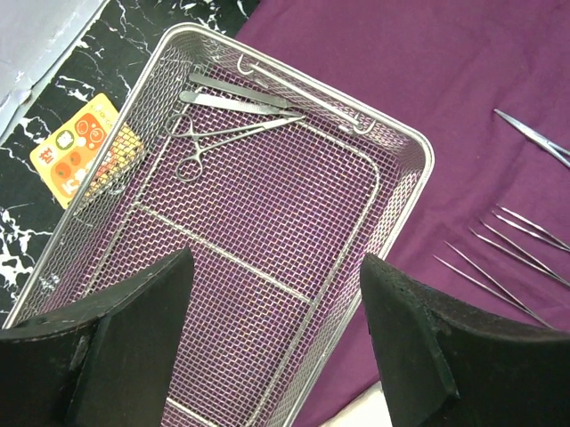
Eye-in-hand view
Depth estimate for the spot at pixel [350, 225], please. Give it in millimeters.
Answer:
341 mm.
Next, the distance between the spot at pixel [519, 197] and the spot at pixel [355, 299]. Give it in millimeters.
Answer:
197 mm.
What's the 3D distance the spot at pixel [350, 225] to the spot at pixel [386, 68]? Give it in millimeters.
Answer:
161 mm.
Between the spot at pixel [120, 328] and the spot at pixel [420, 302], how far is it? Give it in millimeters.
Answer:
75 mm.
